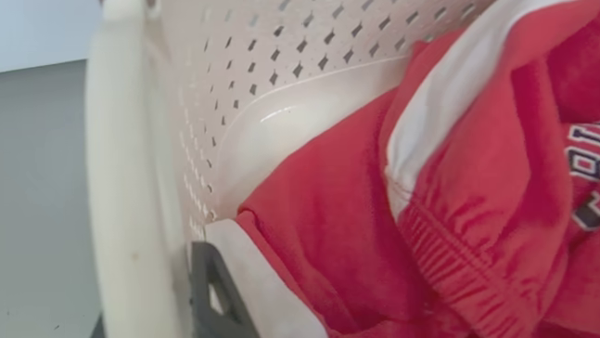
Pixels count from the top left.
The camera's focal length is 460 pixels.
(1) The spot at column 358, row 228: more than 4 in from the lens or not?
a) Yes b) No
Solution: a) Yes
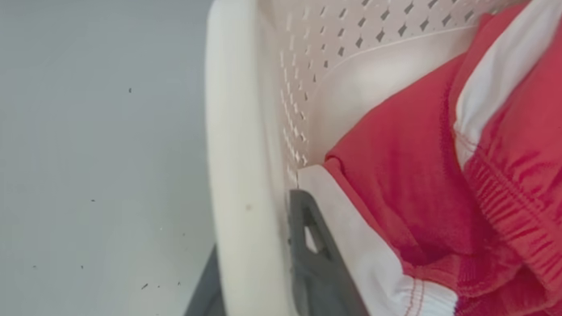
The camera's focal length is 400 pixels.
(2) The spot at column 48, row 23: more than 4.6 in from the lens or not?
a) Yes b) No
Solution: a) Yes
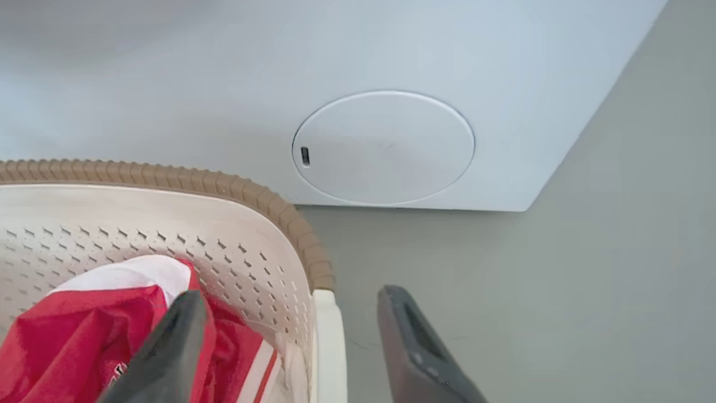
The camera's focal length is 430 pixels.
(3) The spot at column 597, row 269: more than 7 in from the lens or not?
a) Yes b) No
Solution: a) Yes
